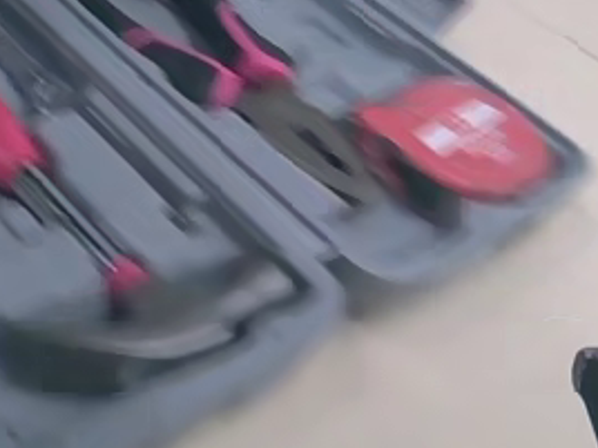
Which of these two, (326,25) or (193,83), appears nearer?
(193,83)

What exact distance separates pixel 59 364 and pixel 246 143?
4.14 inches

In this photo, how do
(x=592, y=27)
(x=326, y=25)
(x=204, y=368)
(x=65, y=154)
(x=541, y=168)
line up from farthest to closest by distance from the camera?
1. (x=592, y=27)
2. (x=326, y=25)
3. (x=541, y=168)
4. (x=65, y=154)
5. (x=204, y=368)

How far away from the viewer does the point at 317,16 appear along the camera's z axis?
375 millimetres

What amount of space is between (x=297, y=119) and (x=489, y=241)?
2.90 inches

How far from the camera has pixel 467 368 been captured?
0.266 meters

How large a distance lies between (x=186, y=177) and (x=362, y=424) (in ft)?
0.289

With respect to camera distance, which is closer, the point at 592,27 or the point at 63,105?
the point at 63,105

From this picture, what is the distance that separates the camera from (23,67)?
284 millimetres

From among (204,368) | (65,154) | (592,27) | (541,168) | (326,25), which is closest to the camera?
(204,368)

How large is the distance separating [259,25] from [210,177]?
0.108 metres

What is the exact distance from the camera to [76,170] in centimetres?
24.9

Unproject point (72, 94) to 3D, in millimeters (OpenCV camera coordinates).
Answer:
(-72, -42, 280)

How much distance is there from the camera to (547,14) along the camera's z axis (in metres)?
0.475

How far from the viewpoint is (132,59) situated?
0.291 metres

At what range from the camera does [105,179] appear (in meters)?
0.251

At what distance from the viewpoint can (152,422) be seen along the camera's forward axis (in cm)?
19.1

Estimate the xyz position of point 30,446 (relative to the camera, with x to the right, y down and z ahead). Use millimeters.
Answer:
(-60, 50, 192)

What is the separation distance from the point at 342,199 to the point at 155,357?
96 millimetres

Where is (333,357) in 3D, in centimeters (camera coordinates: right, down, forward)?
(1.0, 3.7, 25.0)

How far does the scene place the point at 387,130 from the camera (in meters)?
0.300

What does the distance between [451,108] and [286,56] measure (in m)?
0.061
